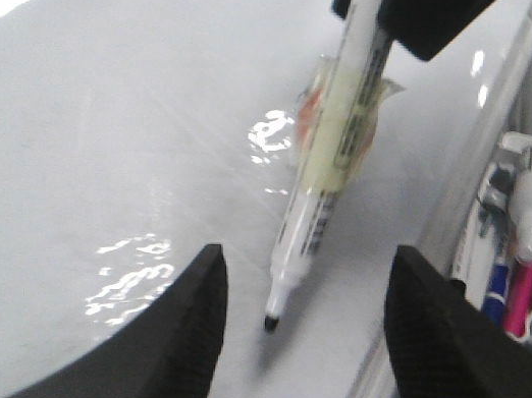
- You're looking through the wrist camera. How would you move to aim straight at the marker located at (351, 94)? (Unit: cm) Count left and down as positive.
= (-1.5, -3.0)
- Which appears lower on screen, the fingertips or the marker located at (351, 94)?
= the fingertips
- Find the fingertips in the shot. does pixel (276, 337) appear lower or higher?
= lower
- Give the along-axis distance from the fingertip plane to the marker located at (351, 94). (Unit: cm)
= 5.2
